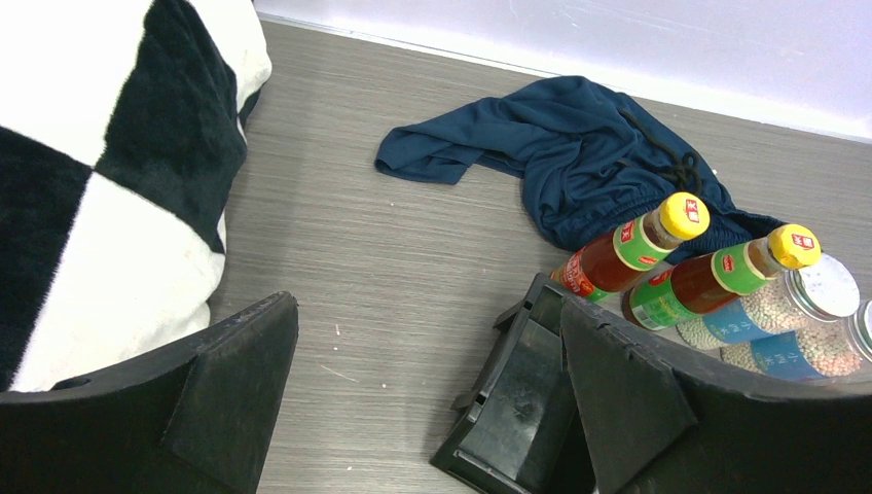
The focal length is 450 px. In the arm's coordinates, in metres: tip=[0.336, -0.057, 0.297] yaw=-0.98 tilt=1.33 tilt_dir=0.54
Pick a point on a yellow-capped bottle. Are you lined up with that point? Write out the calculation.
Yellow-capped bottle: pixel (613, 261)
Spot straight below the gripper: (365, 405)
Gap right in the picture ≈ 0.187 m
Gap up in the picture ≈ 0.102 m
Picture right, in the arm's axes = (cos(yaw), sin(yaw)) = (cos(-0.98), sin(-0.98)) = (0.557, -0.830)
Picture up, in the arm's axes = (-sin(yaw), cos(yaw)) = (0.830, 0.557)
Move = gap right × picture right + gap up × picture up = 0.187 × (0.557, -0.830) + 0.102 × (0.830, 0.557) = (0.189, -0.098) m
New position = tip + move = (0.336, -0.057) + (0.189, -0.098) = (0.525, -0.155) m
Distance to move = √(0.189² + (-0.098)²) = 0.213 m
Lined up (within 0.02 m)? 0.213 ≥ 0.02, so no
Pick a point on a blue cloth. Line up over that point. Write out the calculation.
Blue cloth: pixel (565, 134)
Spot straight below the gripper: (365, 405)
Gap right in the picture ≈ 0.206 m
Gap up in the picture ≈ 0.298 m
Picture right, in the arm's axes = (cos(yaw), sin(yaw)) = (cos(-0.98), sin(-0.98)) = (0.557, -0.830)
Picture up, in the arm's axes = (-sin(yaw), cos(yaw)) = (0.830, 0.557)
Move = gap right × picture right + gap up × picture up = 0.206 × (0.557, -0.830) + 0.298 × (0.830, 0.557) = (0.362, -0.005) m
New position = tip + move = (0.336, -0.057) + (0.362, -0.005) = (0.698, -0.062) m
Distance to move = √(0.362² + (-0.005)²) = 0.362 m
Lined up to begin with (within 0.02 m)? 0.362 ≥ 0.02, so no
